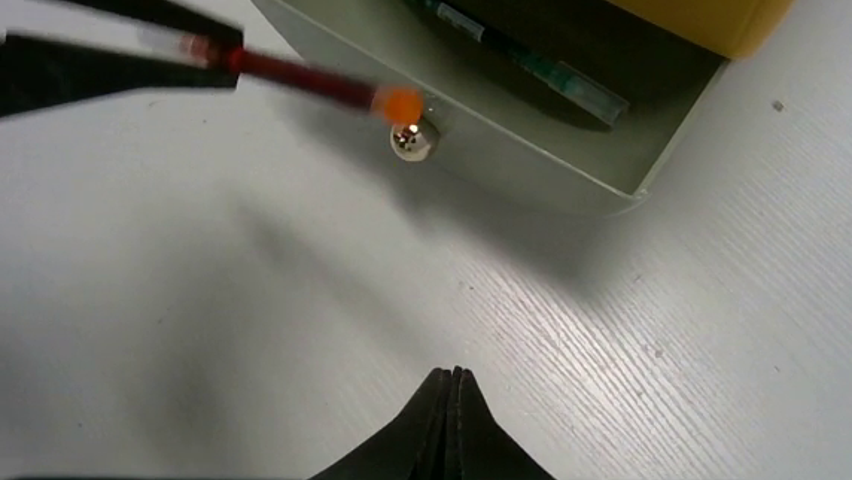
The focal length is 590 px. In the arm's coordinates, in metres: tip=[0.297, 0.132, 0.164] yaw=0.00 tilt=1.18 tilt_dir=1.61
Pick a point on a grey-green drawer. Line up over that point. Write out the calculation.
Grey-green drawer: at (492, 154)
Going straight down, the gripper lands at: (491, 436)
Gap right in the image ≈ 0.004 m
Gap up in the image ≈ 0.118 m
Image right, in the arm's axes = (cos(yaw), sin(yaw)) = (cos(0.00), sin(0.00)) = (1.000, 0.000)
Image up, in the arm's axes = (-sin(yaw), cos(yaw)) = (0.000, 1.000)
Move = gap right × image right + gap up × image up = 0.004 × (1.000, 0.000) + 0.118 × (0.000, 1.000) = (0.004, 0.118) m
Goal = tip + move = (0.297, 0.132) + (0.004, 0.118) = (0.301, 0.250) m
Length of the move = √(0.004² + 0.118²) = 0.118 m
Lined up already (within 0.02 m)? 0.118 ≥ 0.02, so no
